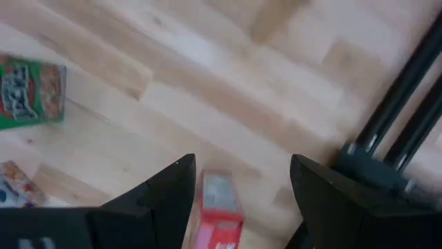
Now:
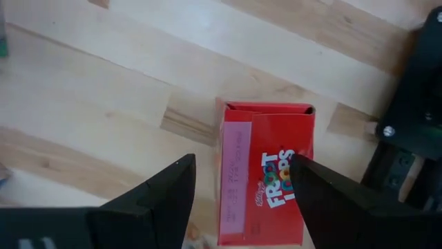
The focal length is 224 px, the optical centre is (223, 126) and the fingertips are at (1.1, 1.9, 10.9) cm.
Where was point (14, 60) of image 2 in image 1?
[66, 123]
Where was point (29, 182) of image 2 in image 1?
[57, 204]
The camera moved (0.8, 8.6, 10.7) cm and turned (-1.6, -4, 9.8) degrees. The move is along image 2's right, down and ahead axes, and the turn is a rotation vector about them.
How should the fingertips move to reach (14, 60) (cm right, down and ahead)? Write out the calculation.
Match in image 1: (66, 123)
Lens distortion: small
Without the rotation = (66, 123) rotated by (1.6, 4, -9.8) degrees = (89, 141)
Parallax in y = 141 − 60 = 81 px
Pixels from centre = 141 − 126 = 15 px
Depth = (focal length × move down − pixels from centre × move ahead) ÷ parallax = (224 × 8.6 − 15 × 10.7) ÷ 81 = (1926.4 − 160.5) ÷ 81 = 1765.9 ÷ 81 = 21.8 cm
Right of the camera ≈ -20.6 cm
Down from the camera ≈ -6.5 cm
From the fingertips = (right, down, depth) − fingertips = (-20.6, -6.5, 21.8) − (1.1, 1.9, 10.9) = (-21.7, -8.4, 10.9) cm
Would the fingertips close on that exact spot? no
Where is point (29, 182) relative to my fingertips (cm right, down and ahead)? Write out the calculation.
Match in image 1: (57, 204)
Lens distortion: small
Without the rotation = (57, 204) rotated by (1.6, 4, -9.8) degrees = (96, 218)
Parallax in x = 96 − 29 = 67 px
Pixels from centre = 96 − 223 = -127 px
Depth = (focal length × move right − pixels from centre × move ahead) ÷ parallax = (224 × 0.8 − (-127) × 10.7) ÷ 67 = (179.2 − (-1358.9)) ÷ 67 = 1538.1 ÷ 67 = 23.0 cm
Right of the camera ≈ -20.3 cm
Down from the camera ≈ 5.9 cm
From the fingertips = (right, down, depth) − fingertips = (-20.3, 5.9, 23.0) − (1.1, 1.9, 10.9) = (-21.4, 4.0, 12.1) cm
Would the fingertips close on that exact spot? no
